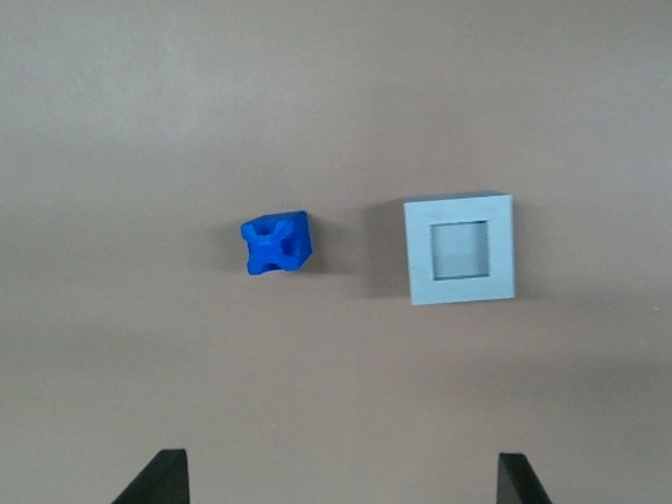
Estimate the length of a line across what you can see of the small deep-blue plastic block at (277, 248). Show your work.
Real size ≈ 4.9 cm
Opposite edges: (273, 214), (280, 268)
Size in pixels = sqrt((280 - 273)^2 + (268 - 214)^2) = 54 px
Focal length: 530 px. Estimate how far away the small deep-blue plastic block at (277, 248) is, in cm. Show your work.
Distance from the camera = focal length * real size / size in pixels = 530 * 4.9 / 54 = 48.1 cm
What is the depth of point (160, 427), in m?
0.56
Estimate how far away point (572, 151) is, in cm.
51.1
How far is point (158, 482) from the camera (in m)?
0.12
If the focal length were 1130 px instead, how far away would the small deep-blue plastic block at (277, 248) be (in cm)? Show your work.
Distance from the camera = focal length * real size / size in pixels = 1130 * 4.9 / 54 = 102.5 cm
